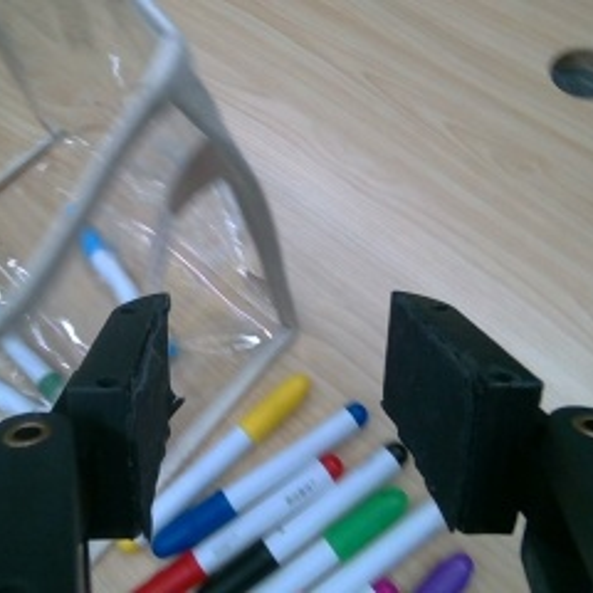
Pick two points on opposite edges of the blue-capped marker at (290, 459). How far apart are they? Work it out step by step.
Real size ≈ 13.5 cm
Edges: (154, 551), (365, 410)
Apparent size = √((365 - 154)² + (551 - 410)²) = 254 px
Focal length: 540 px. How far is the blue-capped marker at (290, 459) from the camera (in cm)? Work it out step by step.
Depth = focal length · real size / apparent size = 540 · 13.5 / 254 = 28.7 cm
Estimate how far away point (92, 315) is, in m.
0.348
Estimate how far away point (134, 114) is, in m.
0.135
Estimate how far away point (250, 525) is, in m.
0.276
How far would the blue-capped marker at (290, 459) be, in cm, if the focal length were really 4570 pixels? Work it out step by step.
Depth = focal length · real size / apparent size = 4570 · 13.5 / 254 = 242.9 cm
